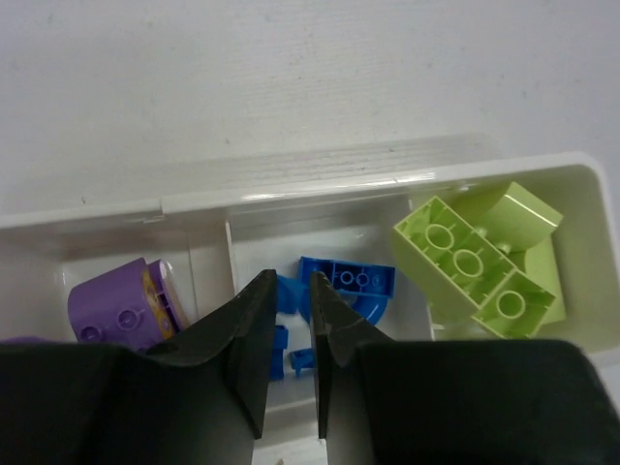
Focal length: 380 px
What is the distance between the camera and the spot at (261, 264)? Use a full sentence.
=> The spot at (261, 264) is at a depth of 20cm.
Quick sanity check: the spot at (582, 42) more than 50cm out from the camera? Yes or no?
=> No.
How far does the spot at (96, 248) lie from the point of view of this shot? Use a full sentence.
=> As far as I can tell, the spot at (96, 248) is 18cm from the camera.
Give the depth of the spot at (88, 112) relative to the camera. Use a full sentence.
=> The spot at (88, 112) is at a depth of 20cm.
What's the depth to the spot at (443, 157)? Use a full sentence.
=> From the viewpoint of this photo, the spot at (443, 157) is 23cm away.
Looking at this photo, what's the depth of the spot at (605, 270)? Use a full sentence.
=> The range from the camera to the spot at (605, 270) is 18cm.
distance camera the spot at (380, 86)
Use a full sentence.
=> The distance between the lens and the spot at (380, 86) is 23cm.
